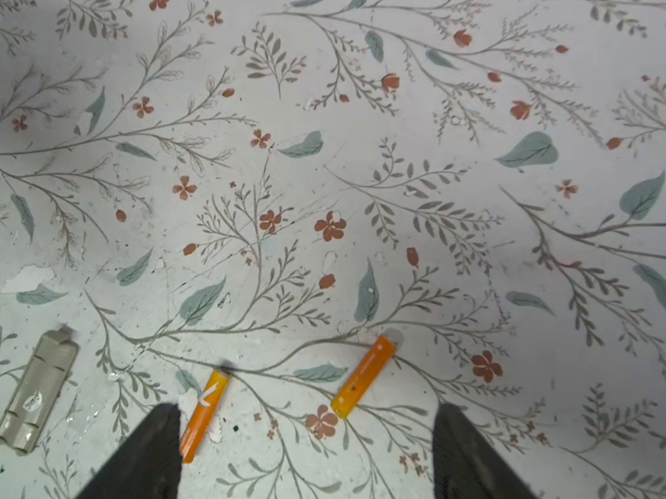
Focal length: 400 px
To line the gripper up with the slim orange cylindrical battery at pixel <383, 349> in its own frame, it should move 4.1 cm right and 6.6 cm down.
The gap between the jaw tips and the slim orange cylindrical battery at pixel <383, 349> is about 11.6 cm.
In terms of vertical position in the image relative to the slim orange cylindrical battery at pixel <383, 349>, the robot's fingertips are further down.
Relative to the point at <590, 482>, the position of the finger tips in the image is higher.
